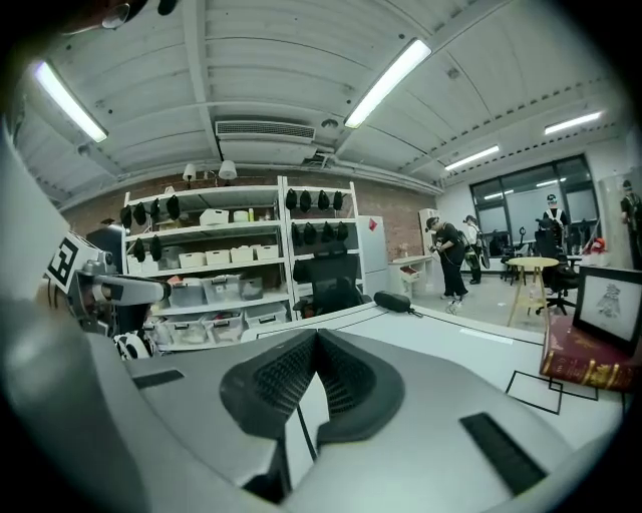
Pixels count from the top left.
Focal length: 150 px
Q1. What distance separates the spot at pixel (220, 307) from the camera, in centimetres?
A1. Estimated at 139.7 cm.

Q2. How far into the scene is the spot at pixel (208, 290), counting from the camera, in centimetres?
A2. Close to 140.6 cm.

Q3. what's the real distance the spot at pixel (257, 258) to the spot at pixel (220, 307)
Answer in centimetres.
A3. Best guess: 68.6 cm.

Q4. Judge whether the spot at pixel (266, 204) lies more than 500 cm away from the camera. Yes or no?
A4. No

